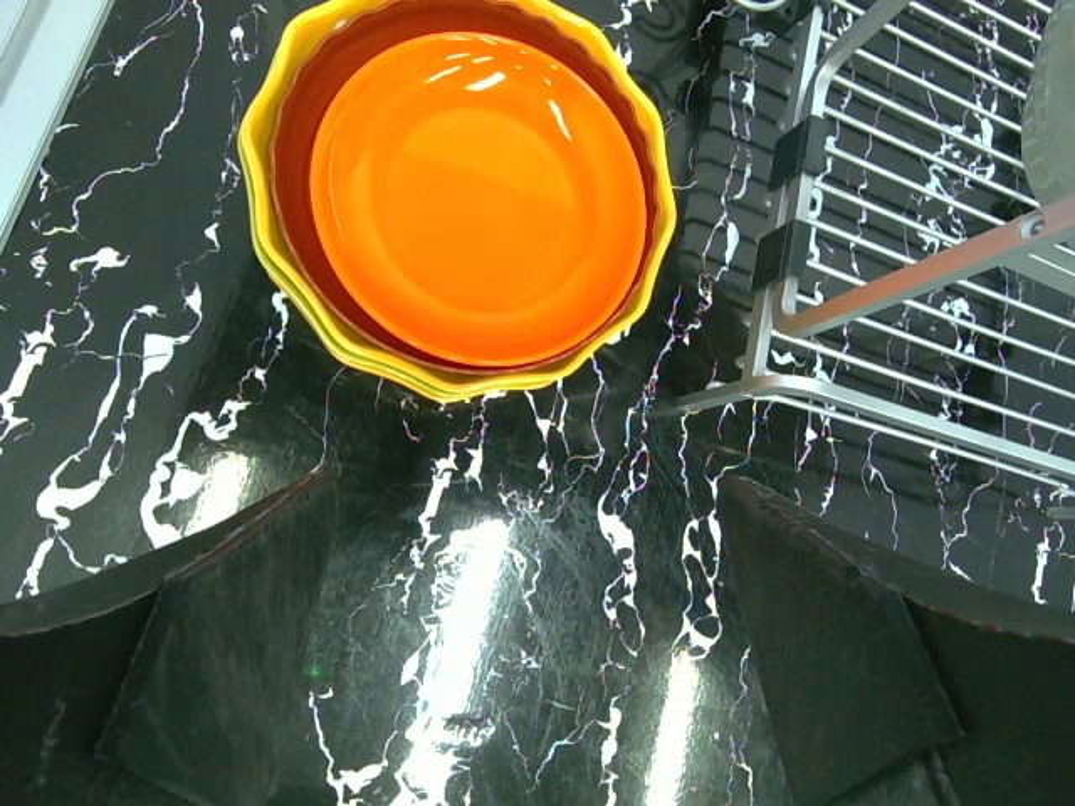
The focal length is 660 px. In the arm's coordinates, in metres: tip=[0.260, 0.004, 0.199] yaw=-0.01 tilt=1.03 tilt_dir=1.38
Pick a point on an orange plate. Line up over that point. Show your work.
Orange plate: pixel (479, 187)
Where the gripper would land: (424, 494)
Gap right in the picture ≈ 0.012 m
Gap up in the picture ≈ 0.138 m
Picture right, in the arm's axes = (cos(yaw), sin(yaw)) = (cos(-0.01), sin(-0.01)) = (1.000, -0.010)
Picture up, in the arm's axes = (-sin(yaw), cos(yaw)) = (0.010, 1.000)
Move = gap right · picture right + gap up · picture up = 0.012 · (1.000, -0.010) + 0.138 · (0.010, 1.000) = (0.013, 0.138) m
Target = tip + move = (0.260, 0.004) + (0.013, 0.138) = (0.273, 0.142) m
Length of the move = √(0.013² + 0.138²) = 0.139 m
Lined up before the move (within 0.02 m)? 0.139 ≥ 0.02, so no
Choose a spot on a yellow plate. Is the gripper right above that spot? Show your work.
Yellow plate: pixel (264, 202)
Where the gripper would land: (424, 494)
Gap right in the picture ≈ -0.077 m
Gap up in the picture ≈ 0.117 m
Picture right, in the arm's axes = (cos(yaw), sin(yaw)) = (cos(-0.01), sin(-0.01)) = (1.000, -0.010)
Picture up, in the arm's axes = (-sin(yaw), cos(yaw)) = (0.010, 1.000)
Move = gap right · picture right + gap up · picture up = -0.077 · (1.000, -0.010) + 0.117 · (0.010, 1.000) = (-0.076, 0.118) m
Target = tip + move = (0.260, 0.004) + (-0.076, 0.118) = (0.184, 0.122) m
Length of the move = √((-0.076)² + 0.118²) = 0.140 m
Lined up (within 0.02 m)? 0.140 ≥ 0.02, so no
